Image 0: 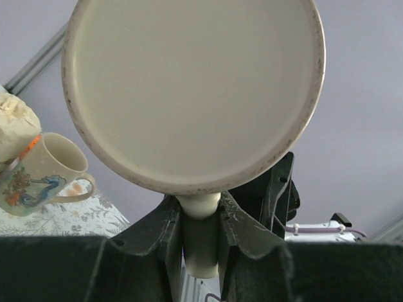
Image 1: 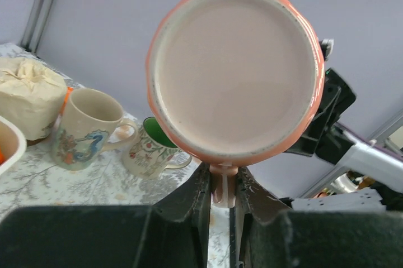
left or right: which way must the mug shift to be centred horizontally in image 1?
Right

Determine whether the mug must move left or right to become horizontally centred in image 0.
Right

